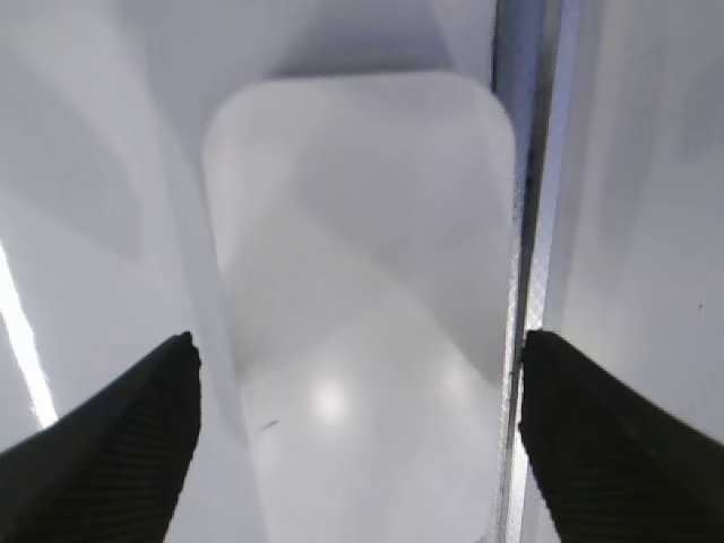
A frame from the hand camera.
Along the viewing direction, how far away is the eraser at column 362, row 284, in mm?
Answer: around 128mm
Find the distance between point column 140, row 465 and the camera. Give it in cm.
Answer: around 9.2cm
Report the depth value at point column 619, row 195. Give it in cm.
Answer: around 15.9cm
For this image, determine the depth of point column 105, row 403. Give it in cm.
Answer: around 9.0cm
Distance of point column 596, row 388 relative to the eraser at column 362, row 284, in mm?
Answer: around 55mm
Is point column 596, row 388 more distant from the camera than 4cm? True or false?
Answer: true
